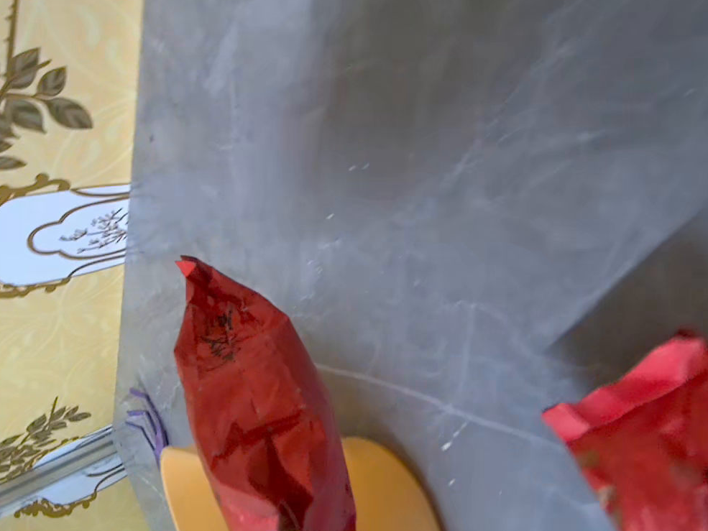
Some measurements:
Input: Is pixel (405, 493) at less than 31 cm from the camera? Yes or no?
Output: Yes
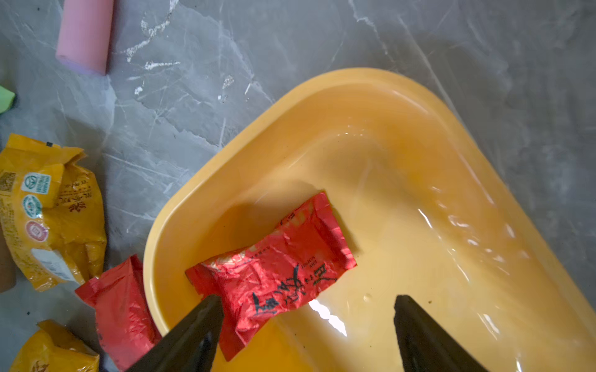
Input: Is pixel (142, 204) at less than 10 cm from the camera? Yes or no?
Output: No
